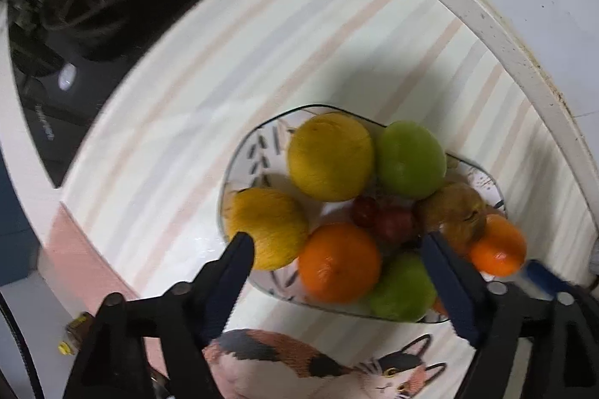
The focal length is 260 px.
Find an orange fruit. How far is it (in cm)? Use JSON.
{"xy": [338, 263], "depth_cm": 16.8}
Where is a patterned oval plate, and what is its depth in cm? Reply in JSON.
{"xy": [258, 163], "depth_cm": 19.9}
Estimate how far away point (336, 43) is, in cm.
23.6
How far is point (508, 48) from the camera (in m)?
0.251
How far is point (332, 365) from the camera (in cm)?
21.6
